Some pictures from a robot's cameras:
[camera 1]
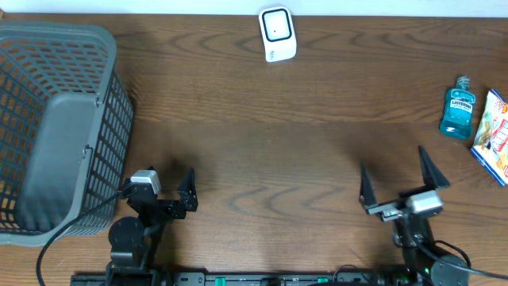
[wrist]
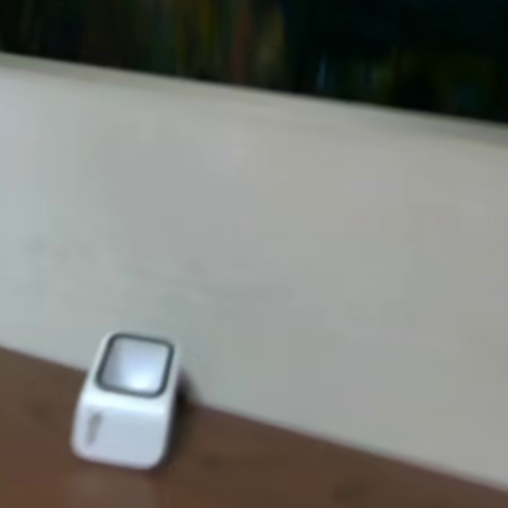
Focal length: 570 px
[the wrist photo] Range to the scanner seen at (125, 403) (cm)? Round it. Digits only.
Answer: 53
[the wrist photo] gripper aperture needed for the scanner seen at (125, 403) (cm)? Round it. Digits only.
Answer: 9
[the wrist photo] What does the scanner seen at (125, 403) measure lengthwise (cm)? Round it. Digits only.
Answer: 13
